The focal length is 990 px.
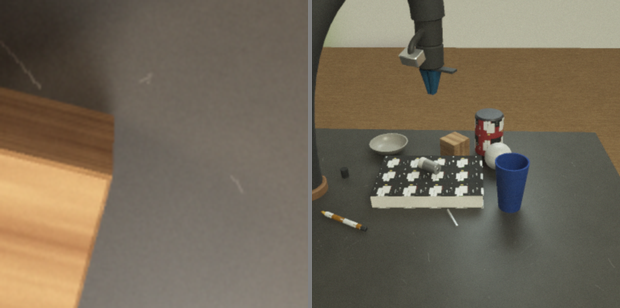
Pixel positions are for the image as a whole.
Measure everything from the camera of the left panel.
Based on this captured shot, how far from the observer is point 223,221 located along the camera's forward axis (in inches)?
11.33

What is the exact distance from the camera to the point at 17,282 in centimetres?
23.3

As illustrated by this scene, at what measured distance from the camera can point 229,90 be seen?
0.906 ft

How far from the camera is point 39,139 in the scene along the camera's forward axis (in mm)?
238
